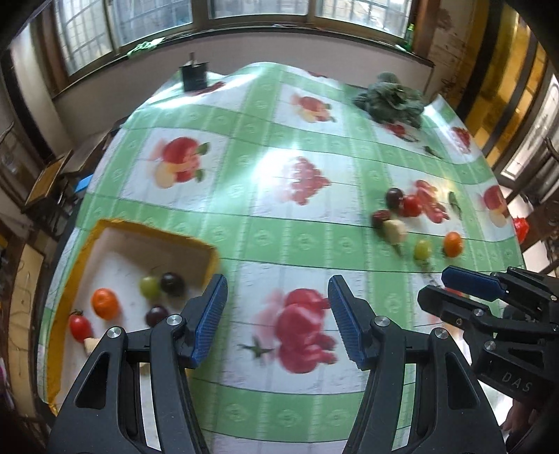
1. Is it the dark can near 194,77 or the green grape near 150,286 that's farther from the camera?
dark can
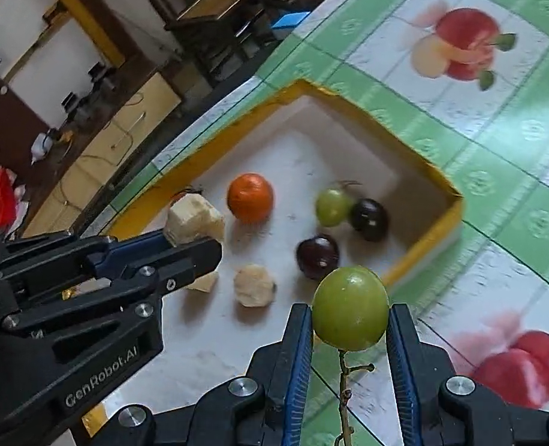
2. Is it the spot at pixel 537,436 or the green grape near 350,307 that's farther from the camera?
green grape near 350,307
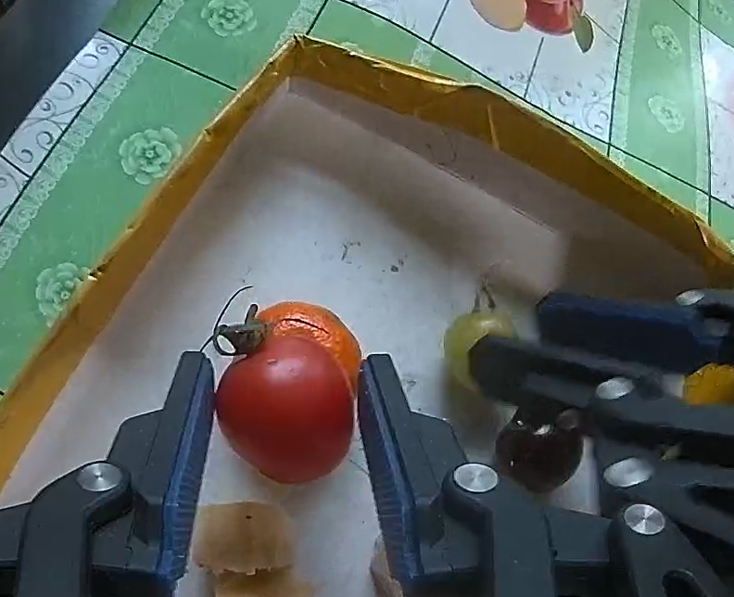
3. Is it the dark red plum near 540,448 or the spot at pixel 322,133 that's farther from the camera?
spot at pixel 322,133
